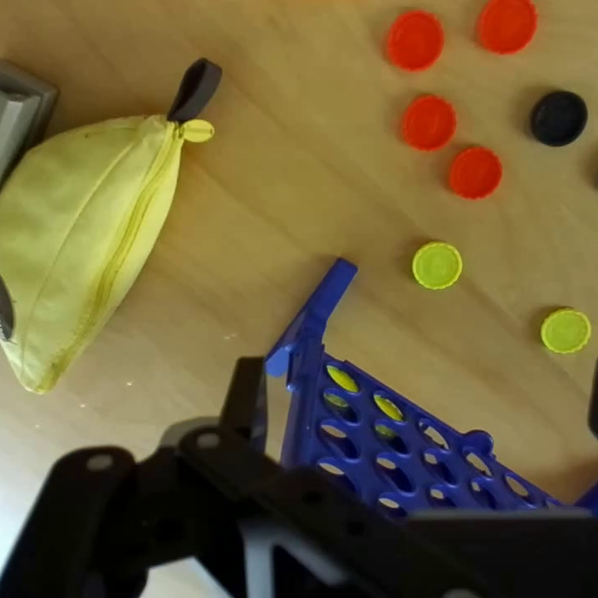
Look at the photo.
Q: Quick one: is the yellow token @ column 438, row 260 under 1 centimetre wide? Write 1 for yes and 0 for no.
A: 0
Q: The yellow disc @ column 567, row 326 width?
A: 3.3 centimetres, roughly.
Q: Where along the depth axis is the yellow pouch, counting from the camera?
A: 35.0 centimetres.
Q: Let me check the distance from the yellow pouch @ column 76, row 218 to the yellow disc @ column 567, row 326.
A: Around 31.8 centimetres, point to point.
